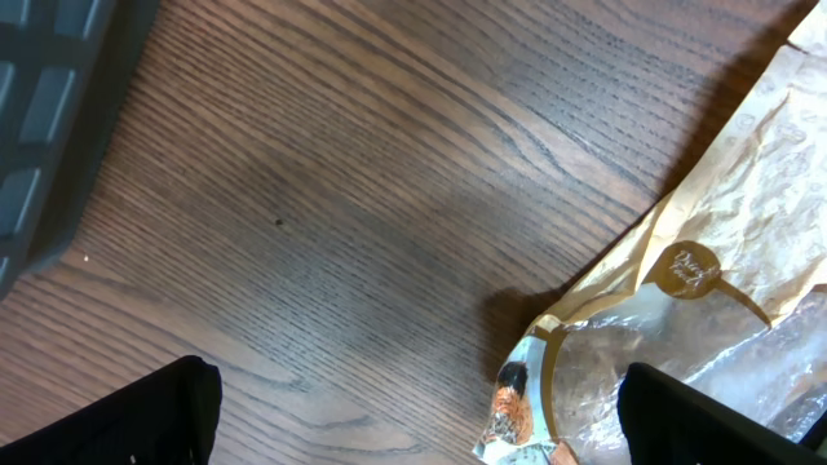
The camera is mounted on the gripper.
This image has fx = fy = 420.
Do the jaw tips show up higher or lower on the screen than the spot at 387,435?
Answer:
higher
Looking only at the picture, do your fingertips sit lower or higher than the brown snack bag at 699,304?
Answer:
lower
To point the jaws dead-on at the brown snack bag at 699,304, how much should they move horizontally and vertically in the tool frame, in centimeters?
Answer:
right by 10.9cm and down by 2.2cm
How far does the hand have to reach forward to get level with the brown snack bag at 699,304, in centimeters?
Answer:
around 6.0cm
